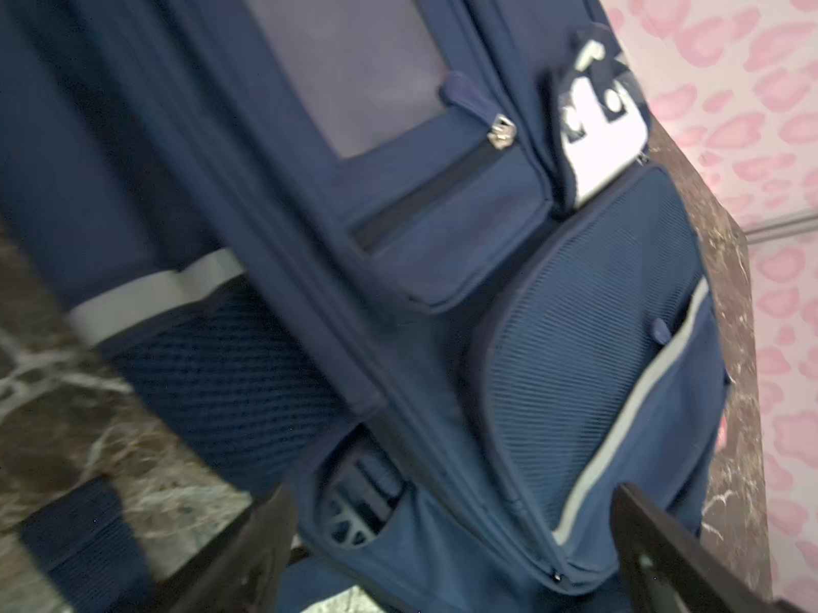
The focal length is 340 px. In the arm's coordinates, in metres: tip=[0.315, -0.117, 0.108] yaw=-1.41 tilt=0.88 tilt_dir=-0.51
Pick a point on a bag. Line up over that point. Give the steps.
Bag: at (358, 233)
Where the gripper would land: (365, 465)
Error right in the image ≈ -0.016 m
Error up in the image ≈ 0.080 m
Image right, in the arm's axes = (cos(yaw), sin(yaw)) = (cos(-1.41), sin(-1.41)) = (0.160, -0.987)
Image up, in the arm's axes = (-sin(yaw), cos(yaw)) = (0.987, 0.160)
Move = error right × image right + error up × image up = -0.016 × (0.160, -0.987) + 0.080 × (0.987, 0.160) = (0.076, 0.029) m
New position = tip + move = (0.315, -0.117) + (0.076, 0.029) = (0.391, -0.088) m
Length of the move = √(0.076² + 0.029²) = 0.081 m
Lined up before the move (within 0.02 m)? 0.081 ≥ 0.02, so no
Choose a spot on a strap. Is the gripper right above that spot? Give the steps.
Strap: at (78, 537)
Where the gripper would land: (365, 465)
Error right in the image ≈ -0.083 m
Error up in the image ≈ -0.016 m
Image right, in the arm's axes = (cos(yaw), sin(yaw)) = (cos(-1.41), sin(-1.41)) = (0.160, -0.987)
Image up, in the arm's axes = (-sin(yaw), cos(yaw)) = (0.987, 0.160)
Move = error right × image right + error up × image up = -0.083 × (0.160, -0.987) + (-0.016) × (0.987, 0.160) = (-0.029, 0.079) m
New position = tip + move = (0.315, -0.117) + (-0.029, 0.079) = (0.286, -0.038) m
Length of the move = √((-0.029)² + 0.079²) = 0.084 m
Lined up (within 0.02 m)? 0.084 ≥ 0.02, so no
